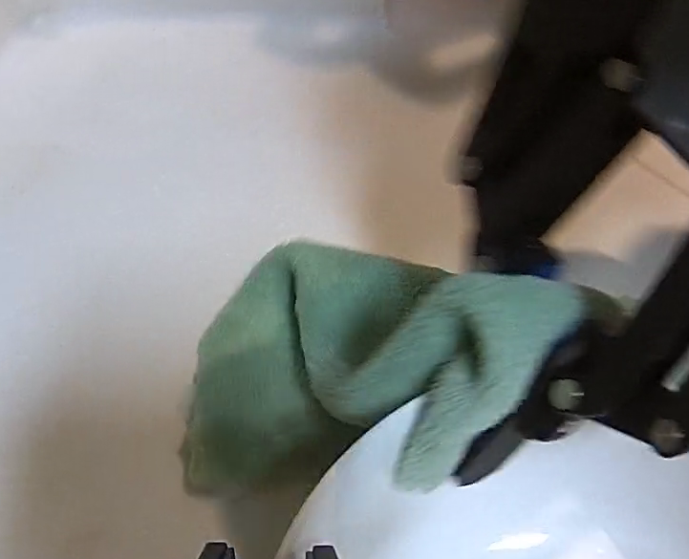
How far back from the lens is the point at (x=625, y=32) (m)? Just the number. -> 0.139
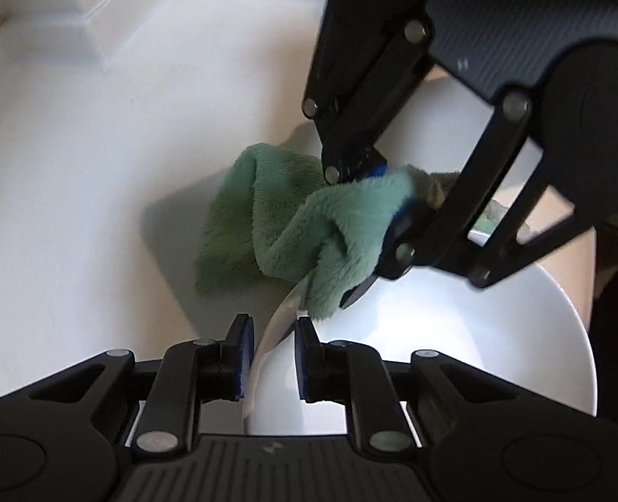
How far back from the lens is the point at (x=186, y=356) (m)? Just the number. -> 0.097
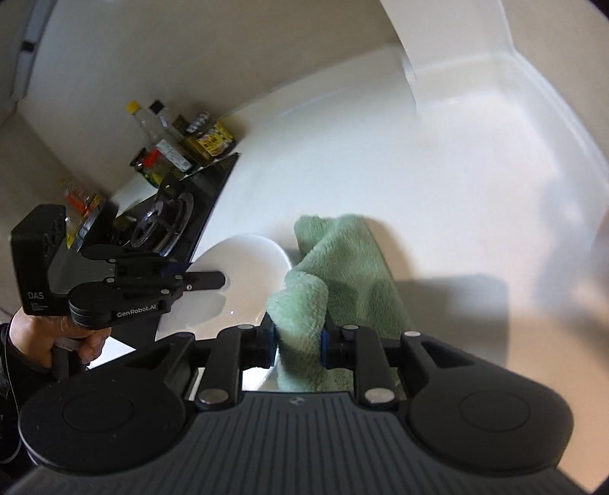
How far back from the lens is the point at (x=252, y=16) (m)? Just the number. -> 0.389
